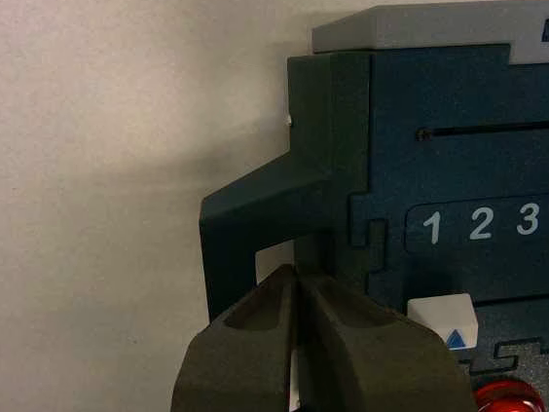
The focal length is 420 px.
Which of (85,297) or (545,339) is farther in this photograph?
(85,297)

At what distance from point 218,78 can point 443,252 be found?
0.11 meters

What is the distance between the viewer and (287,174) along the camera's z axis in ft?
0.39

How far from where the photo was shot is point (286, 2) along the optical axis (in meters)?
0.16

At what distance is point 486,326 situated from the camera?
134 millimetres

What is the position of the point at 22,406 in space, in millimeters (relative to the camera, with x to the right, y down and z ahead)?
(-136, 108, 223)

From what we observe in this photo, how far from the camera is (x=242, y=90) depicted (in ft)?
0.57

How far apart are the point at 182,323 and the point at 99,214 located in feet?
0.23

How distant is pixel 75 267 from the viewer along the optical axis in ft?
0.64

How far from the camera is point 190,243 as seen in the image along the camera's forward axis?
195mm

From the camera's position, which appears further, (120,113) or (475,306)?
(120,113)

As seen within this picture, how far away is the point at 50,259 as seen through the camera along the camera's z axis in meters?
0.19

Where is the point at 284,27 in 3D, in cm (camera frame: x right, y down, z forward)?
(0.4, -7.0, 16.5)

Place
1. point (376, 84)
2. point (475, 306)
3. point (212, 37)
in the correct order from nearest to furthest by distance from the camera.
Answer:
point (376, 84)
point (475, 306)
point (212, 37)

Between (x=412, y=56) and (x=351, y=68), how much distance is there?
0.01 metres

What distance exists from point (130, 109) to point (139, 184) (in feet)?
0.11

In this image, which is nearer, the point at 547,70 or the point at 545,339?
the point at 547,70

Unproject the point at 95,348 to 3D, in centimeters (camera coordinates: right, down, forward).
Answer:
(-9.1, 7.3, 21.3)

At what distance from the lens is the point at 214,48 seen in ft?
0.55

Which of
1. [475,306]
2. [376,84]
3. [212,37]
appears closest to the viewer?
[376,84]

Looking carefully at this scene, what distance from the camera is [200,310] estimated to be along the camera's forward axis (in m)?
0.21

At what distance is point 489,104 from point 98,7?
0.14m
